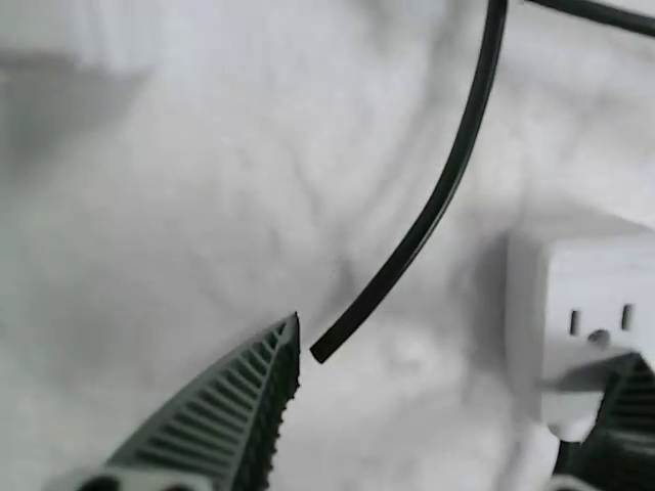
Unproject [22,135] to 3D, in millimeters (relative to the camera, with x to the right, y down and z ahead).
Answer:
(-81, -30, 122)

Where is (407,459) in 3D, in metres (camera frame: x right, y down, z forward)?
(0.026, 0.069, 0.151)

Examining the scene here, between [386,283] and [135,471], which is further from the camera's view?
[386,283]

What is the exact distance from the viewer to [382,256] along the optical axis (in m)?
0.13

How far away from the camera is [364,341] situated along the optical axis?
13.9cm

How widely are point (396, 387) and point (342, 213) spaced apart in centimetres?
5.8

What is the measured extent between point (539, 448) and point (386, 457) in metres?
0.05

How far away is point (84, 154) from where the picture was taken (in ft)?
0.41

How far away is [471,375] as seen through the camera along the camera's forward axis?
141 mm

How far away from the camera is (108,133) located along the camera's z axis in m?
0.12

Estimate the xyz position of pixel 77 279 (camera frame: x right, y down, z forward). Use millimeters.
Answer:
(-73, 9, 136)

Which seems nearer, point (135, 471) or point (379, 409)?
point (135, 471)

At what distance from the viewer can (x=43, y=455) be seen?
0.15m

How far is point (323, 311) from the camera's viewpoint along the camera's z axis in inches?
5.36

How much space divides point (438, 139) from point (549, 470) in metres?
0.11

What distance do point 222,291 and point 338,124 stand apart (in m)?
0.06

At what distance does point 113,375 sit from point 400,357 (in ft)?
0.29

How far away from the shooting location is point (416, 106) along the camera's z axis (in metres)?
0.12

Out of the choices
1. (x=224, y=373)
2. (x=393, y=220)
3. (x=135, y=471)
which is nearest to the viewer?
(x=135, y=471)

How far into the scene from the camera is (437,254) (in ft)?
0.43

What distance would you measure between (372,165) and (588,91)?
0.185ft

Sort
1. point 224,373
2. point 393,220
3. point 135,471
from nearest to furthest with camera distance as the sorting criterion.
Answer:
point 135,471 < point 224,373 < point 393,220

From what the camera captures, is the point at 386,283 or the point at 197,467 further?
the point at 386,283
